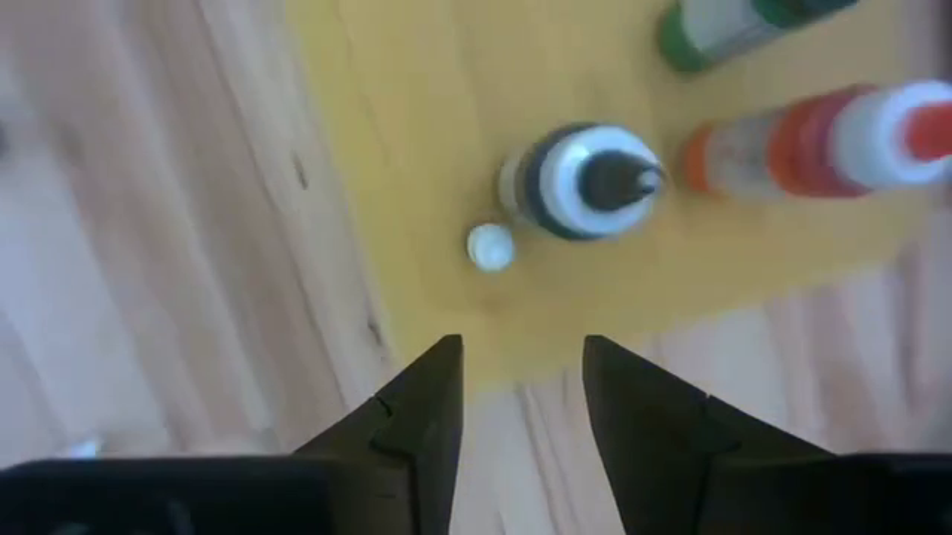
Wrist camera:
In gripper-forward terms, how far away is the green-capped bottle from the tips?
4.1 in.
camera view, up or down, to get the fingers pointed at the green-capped bottle
Up.
How far left/right must the TCP travel to sit in line with the green-capped bottle?
Right by 3.0 in.
